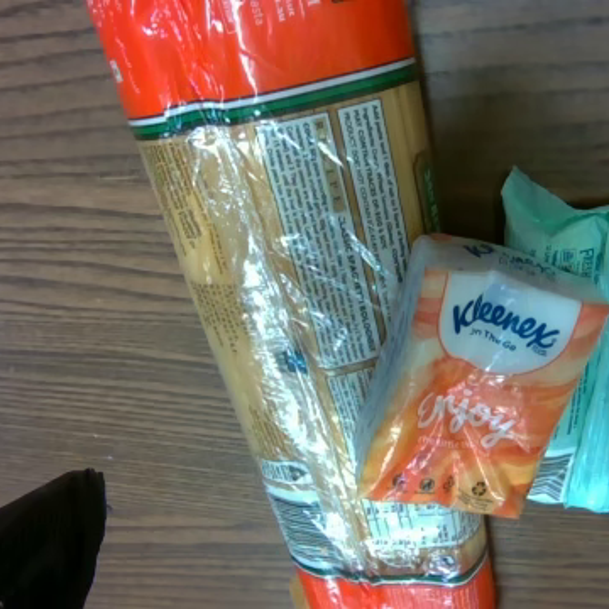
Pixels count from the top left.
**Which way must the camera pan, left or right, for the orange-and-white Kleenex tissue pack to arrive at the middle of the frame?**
Right.

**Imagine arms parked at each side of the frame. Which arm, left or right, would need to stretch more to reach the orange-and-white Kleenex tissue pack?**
Left.

